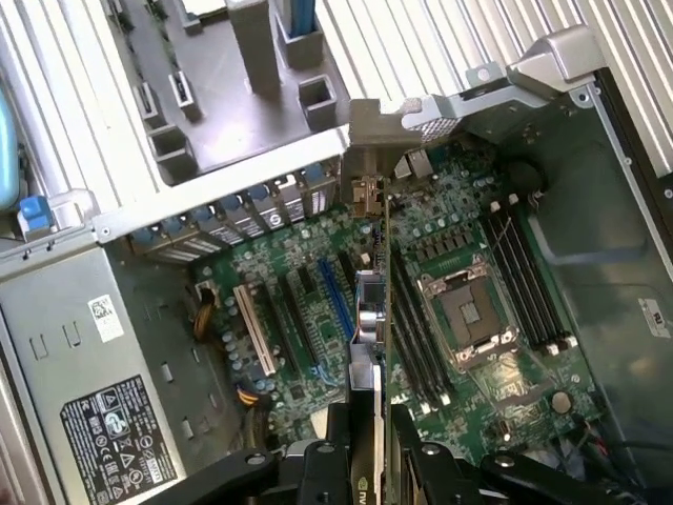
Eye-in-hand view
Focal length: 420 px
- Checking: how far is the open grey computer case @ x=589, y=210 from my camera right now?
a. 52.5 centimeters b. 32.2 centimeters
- b
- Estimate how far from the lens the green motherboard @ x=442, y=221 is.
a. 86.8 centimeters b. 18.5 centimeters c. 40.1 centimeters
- c
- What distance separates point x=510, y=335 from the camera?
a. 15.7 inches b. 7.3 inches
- a
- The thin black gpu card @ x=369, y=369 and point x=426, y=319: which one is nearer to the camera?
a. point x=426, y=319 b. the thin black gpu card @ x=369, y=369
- b
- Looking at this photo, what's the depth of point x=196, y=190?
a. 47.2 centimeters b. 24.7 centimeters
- b
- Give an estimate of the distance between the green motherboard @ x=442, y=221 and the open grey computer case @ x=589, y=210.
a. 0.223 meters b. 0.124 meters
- b
